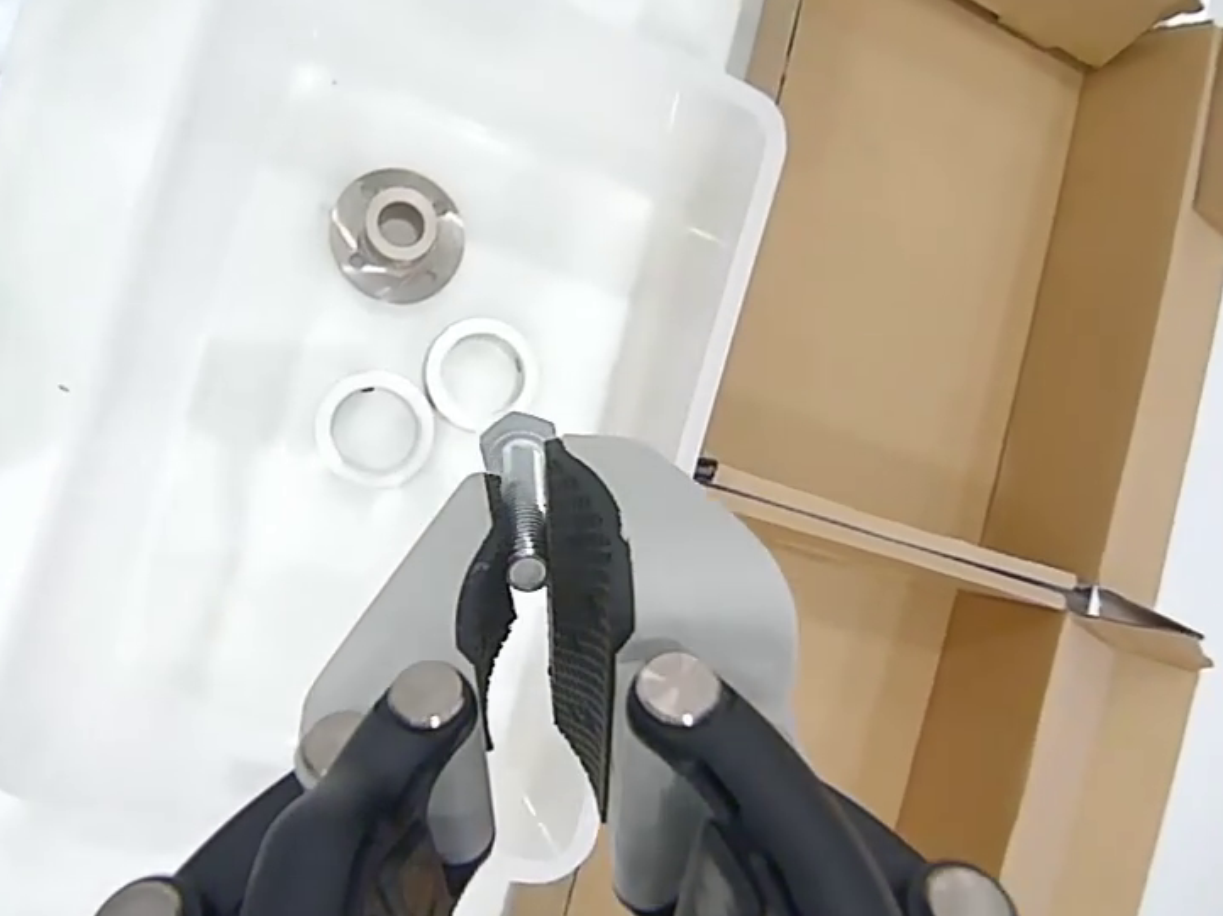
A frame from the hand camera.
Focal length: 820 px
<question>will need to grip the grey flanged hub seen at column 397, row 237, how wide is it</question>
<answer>about 2.2 inches</answer>
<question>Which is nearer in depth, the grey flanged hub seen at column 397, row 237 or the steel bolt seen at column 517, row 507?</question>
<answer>the steel bolt</answer>
